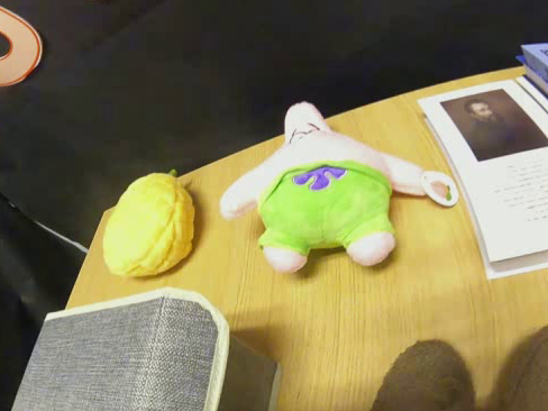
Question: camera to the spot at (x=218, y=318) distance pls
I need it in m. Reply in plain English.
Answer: Roughly 0.228m from the viewpoint.

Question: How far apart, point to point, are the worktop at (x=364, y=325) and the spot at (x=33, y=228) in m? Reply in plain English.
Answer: About 1.009m.

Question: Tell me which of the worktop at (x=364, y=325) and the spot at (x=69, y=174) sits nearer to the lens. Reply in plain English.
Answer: That would be the worktop at (x=364, y=325).

